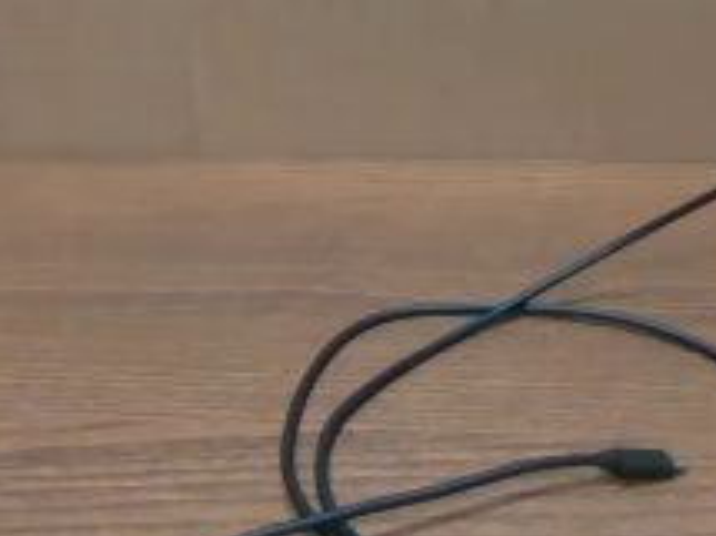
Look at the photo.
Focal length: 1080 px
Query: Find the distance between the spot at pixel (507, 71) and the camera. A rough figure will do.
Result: It's 61cm away.
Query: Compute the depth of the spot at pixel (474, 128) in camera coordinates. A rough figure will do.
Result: Roughly 63cm.
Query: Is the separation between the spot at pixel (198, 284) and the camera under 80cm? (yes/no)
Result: Yes
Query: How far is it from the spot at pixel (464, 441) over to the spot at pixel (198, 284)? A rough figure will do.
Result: Around 17cm.
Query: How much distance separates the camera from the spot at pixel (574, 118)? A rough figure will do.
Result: That's 62cm.
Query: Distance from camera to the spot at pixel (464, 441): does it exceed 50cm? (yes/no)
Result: No
